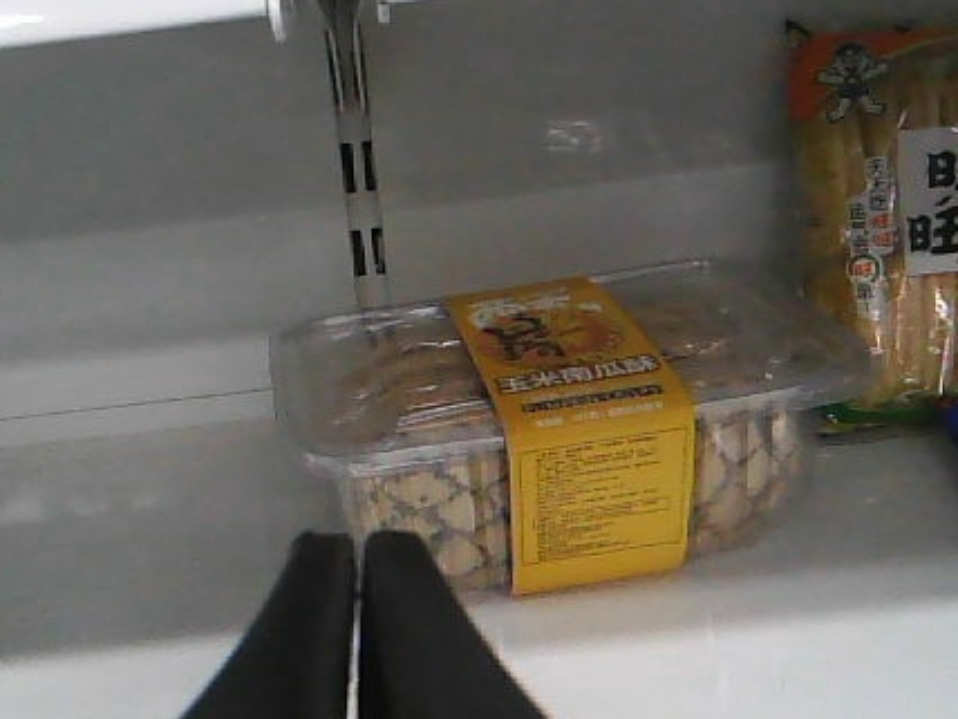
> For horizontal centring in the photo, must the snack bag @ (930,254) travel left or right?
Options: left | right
left
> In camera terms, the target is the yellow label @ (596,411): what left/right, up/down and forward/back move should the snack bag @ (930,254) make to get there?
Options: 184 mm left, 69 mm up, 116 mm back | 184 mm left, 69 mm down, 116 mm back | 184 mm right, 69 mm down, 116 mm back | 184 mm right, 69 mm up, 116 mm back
184 mm left, 69 mm down, 116 mm back
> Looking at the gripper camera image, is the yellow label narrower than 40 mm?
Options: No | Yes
No
